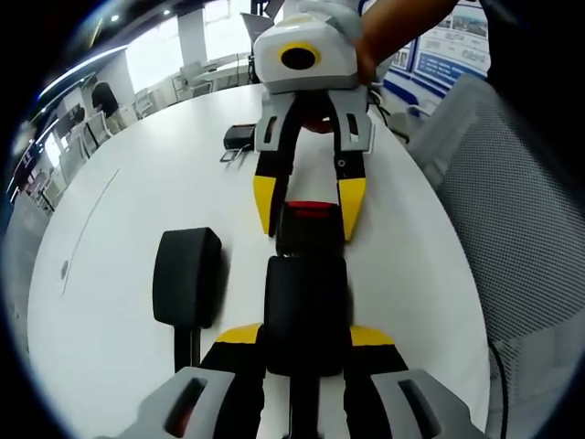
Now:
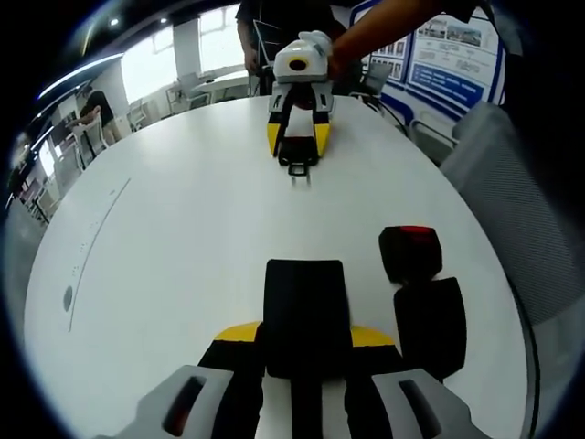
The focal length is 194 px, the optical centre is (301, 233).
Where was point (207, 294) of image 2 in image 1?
[145, 253]
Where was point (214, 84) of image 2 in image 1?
[216, 73]
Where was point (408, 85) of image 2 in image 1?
[413, 74]
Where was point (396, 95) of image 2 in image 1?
[400, 83]
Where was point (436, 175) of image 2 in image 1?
[398, 151]
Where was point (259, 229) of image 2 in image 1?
[191, 203]
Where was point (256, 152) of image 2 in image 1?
[215, 138]
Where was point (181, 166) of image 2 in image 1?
[157, 155]
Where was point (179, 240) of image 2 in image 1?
[140, 214]
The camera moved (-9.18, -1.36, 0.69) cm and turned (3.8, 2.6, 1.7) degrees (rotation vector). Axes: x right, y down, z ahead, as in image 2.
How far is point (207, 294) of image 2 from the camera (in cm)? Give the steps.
Match in image 1: (145, 253)
Lens distortion: too large to triangulate
Estimated depth: about 13.6 cm
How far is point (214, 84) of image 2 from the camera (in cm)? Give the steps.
Match in image 1: (216, 73)
Lens distortion: too large to triangulate
Estimated depth: about 126.0 cm
